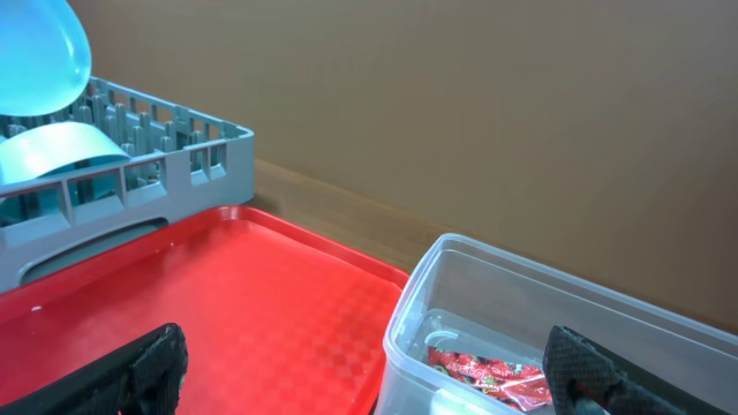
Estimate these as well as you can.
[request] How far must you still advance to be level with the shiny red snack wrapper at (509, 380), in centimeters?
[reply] 15.9 centimeters
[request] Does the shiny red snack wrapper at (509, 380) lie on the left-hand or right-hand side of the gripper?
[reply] Right
